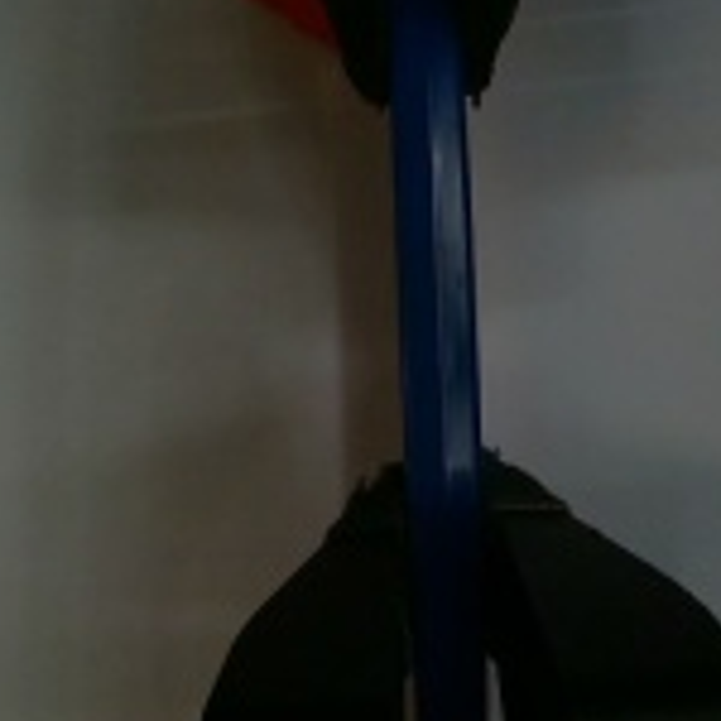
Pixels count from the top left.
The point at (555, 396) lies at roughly 0.166 m from the camera.
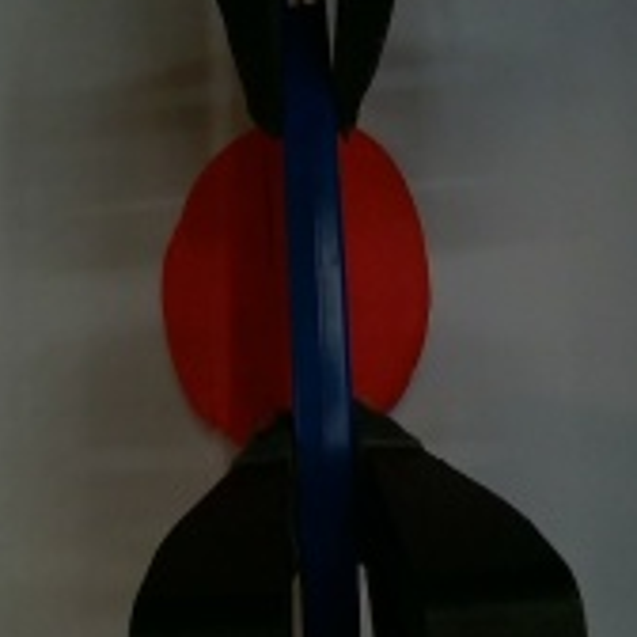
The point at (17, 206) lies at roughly 0.226 m from the camera.
